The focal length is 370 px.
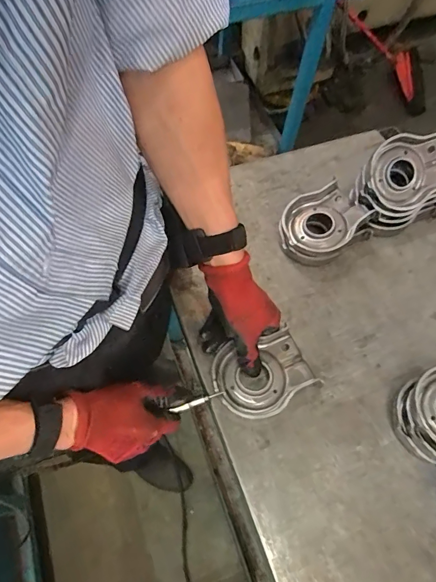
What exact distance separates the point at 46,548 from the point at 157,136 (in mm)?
1142

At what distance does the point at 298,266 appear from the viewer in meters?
0.559

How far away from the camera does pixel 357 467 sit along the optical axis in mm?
429

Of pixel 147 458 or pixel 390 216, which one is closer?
pixel 390 216

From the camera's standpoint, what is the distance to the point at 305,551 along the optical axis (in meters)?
0.385

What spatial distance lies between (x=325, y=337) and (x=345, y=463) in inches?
6.35

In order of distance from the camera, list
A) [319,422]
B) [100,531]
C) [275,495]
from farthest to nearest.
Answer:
1. [100,531]
2. [319,422]
3. [275,495]

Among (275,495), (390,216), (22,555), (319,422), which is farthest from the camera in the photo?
(22,555)

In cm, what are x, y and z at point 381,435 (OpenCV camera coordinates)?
(20.0, 17.7, 45.0)

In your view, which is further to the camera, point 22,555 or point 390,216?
point 22,555

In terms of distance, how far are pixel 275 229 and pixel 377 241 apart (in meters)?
0.161

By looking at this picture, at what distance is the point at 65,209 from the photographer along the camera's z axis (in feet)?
0.876

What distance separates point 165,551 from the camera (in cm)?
98.1

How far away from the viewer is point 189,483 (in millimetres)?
1052

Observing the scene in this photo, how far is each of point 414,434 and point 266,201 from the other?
1.305 feet

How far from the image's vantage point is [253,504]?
40.5 centimetres

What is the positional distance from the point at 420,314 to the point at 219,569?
0.877 m

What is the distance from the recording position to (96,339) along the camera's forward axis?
0.340 m

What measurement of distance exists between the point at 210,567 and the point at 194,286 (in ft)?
2.842

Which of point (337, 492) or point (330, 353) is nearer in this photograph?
point (337, 492)

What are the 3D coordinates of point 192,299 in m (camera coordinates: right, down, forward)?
(-0.037, 0.013, 0.523)

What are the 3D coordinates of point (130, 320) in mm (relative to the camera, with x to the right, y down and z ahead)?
(-86, 29, 356)

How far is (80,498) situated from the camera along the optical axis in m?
1.014
